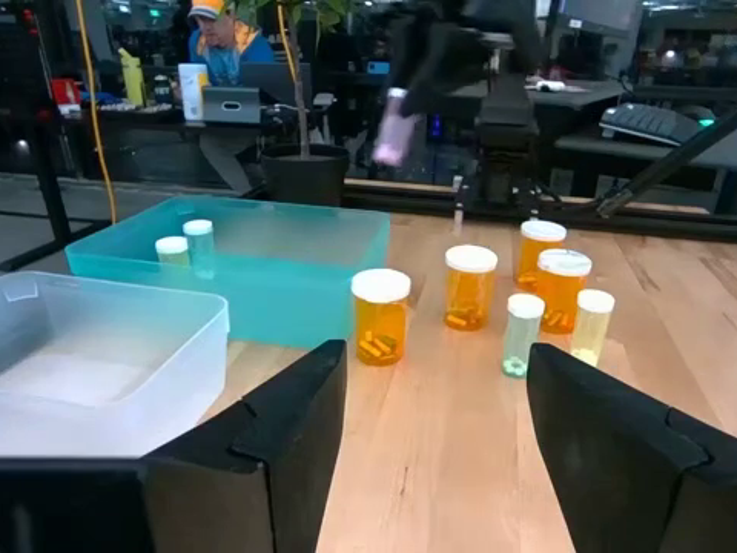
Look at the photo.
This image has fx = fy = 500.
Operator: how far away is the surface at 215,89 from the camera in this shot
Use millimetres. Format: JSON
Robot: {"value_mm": 1912}
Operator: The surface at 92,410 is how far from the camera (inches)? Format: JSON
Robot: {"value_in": 9.7}
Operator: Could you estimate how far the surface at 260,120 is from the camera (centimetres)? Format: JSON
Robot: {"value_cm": 188.1}
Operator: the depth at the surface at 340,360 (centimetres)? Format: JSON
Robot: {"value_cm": 9.7}
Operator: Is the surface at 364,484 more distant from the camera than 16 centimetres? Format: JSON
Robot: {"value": true}
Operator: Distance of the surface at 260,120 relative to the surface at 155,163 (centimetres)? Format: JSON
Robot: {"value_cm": 178.3}
